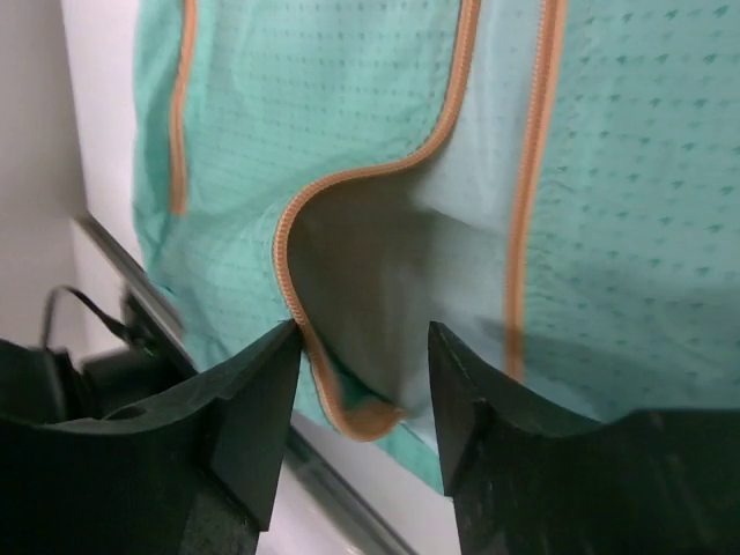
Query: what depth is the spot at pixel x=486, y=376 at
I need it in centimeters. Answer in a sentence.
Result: The spot at pixel x=486, y=376 lies at roughly 10 cm from the camera.
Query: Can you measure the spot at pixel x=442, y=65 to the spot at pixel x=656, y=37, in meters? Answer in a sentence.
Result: The real-world distance between the spot at pixel x=442, y=65 and the spot at pixel x=656, y=37 is approximately 0.06 m.
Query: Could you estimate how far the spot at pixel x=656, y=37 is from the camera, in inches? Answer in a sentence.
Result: From where the picture was taken, the spot at pixel x=656, y=37 is about 4 in away.
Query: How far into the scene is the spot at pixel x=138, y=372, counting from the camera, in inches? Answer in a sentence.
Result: The spot at pixel x=138, y=372 sits 15 in from the camera.
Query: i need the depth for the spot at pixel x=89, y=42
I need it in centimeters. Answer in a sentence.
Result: The camera is separated from the spot at pixel x=89, y=42 by 42 cm.
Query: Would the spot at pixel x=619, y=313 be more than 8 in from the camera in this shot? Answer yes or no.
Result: No
